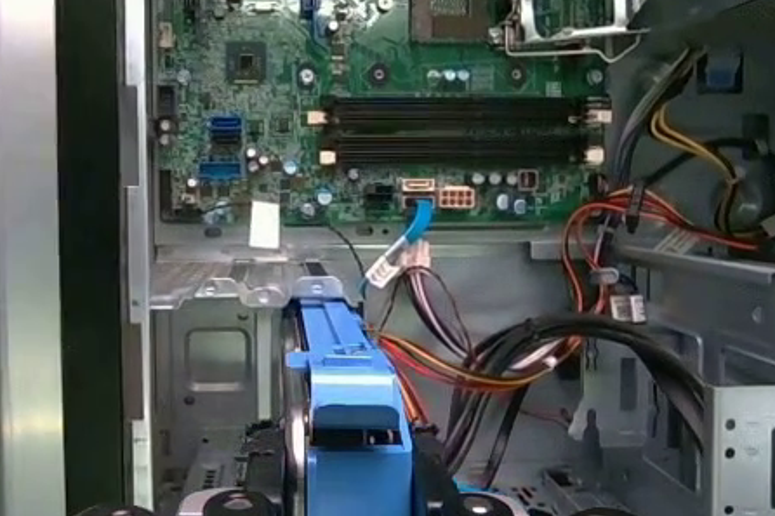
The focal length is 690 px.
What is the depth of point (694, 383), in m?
0.27
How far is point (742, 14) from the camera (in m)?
0.29
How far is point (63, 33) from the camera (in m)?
0.21
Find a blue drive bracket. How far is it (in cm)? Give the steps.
Pixel: (362, 450)
Edge pixels: (307, 445), (409, 434)
Size in pixels = sqrt((409 - 307)**2 + (445 - 434)**2) = 103 px
Physical size ~ 2.1 cm
Depth = focal length * physical size / size in pixels = 690 * 2.1 / 103 = 14.1 cm
